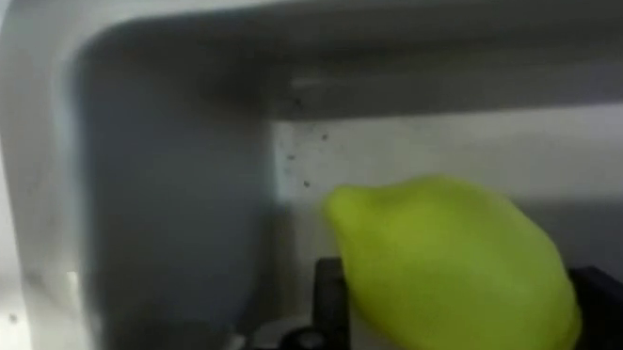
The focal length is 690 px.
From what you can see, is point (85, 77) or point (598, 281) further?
point (598, 281)

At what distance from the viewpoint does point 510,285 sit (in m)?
0.135

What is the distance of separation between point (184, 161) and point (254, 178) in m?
0.030

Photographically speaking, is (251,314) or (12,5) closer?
(12,5)

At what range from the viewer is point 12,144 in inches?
4.82

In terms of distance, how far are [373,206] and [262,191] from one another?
0.036 meters

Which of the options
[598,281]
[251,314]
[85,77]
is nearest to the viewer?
[85,77]

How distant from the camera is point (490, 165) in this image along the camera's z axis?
0.162m

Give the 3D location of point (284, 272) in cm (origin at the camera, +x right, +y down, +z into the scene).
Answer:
(-0.7, 2.6, 18.2)

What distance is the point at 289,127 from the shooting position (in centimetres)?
17.7

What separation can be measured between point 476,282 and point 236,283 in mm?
58

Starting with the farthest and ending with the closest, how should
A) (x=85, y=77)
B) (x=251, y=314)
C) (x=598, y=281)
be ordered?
(x=251, y=314), (x=598, y=281), (x=85, y=77)

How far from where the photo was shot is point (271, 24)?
0.397 feet

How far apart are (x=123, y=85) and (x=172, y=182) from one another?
0.024m

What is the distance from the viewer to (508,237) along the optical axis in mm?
139

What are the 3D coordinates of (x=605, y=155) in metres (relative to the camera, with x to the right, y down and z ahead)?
(0.066, -0.004, 0.153)

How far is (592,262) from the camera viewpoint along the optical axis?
15.9cm

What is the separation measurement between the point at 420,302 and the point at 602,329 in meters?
0.037

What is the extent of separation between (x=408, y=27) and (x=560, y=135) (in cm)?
5.1

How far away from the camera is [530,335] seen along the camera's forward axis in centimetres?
13.4

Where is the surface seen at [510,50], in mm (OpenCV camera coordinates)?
(44, -28, 153)

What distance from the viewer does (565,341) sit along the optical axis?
13.8 centimetres

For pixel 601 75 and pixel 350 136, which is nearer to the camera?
pixel 601 75
